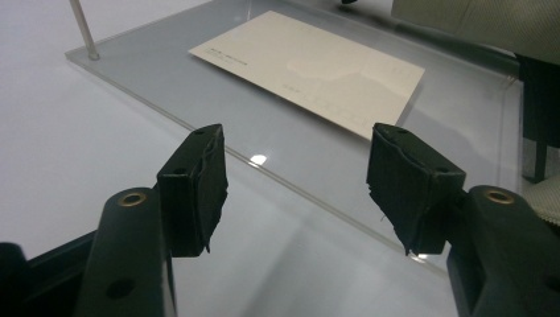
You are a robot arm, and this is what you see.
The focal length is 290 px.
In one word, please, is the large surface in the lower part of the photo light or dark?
Light
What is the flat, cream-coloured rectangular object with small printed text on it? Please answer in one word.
Card
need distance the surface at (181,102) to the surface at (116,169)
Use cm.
7.1 cm
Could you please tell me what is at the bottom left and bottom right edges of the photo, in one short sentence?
Those are the dark jaws of a gripper.
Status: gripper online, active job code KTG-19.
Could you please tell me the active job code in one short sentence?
The active job code is KTG-19.
